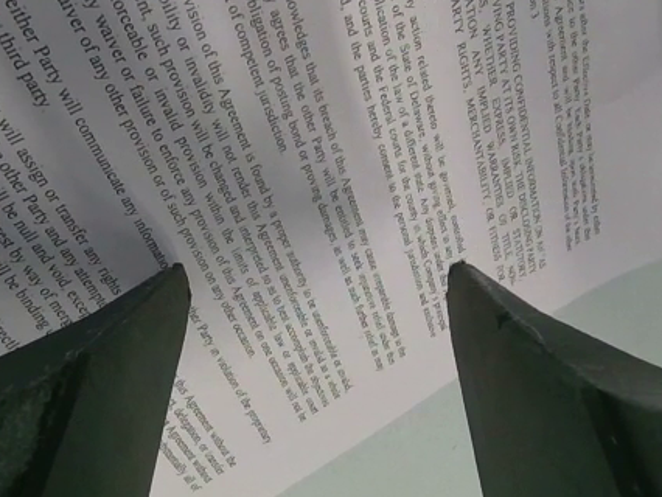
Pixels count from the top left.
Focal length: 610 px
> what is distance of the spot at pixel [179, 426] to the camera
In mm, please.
174 millimetres
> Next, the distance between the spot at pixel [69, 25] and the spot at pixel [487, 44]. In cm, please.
10.5 centimetres
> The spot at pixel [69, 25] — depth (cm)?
11.1 centimetres
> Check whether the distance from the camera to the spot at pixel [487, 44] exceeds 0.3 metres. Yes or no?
no
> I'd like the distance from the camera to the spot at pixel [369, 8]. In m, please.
0.139 metres
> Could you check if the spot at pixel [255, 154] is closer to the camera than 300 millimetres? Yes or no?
yes
